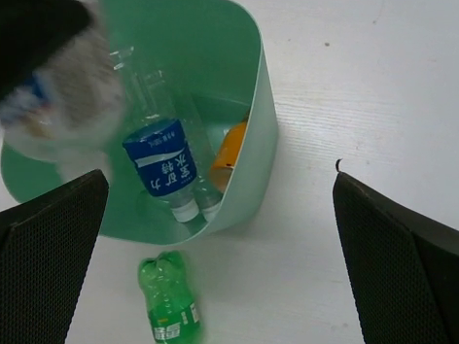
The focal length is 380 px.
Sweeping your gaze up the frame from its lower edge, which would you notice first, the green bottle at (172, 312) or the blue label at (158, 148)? The green bottle
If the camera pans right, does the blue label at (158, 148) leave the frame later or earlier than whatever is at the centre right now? Earlier
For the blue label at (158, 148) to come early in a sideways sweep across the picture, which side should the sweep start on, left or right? Left
